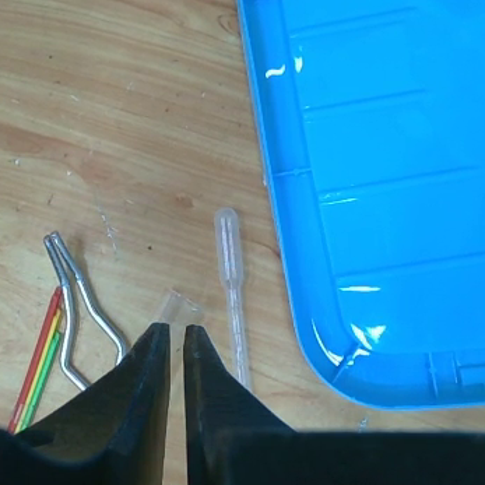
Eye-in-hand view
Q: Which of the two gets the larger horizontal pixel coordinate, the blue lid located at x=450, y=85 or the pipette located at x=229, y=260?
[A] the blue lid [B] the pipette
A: [A] the blue lid
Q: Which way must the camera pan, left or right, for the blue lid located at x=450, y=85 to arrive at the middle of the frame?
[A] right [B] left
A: [A] right
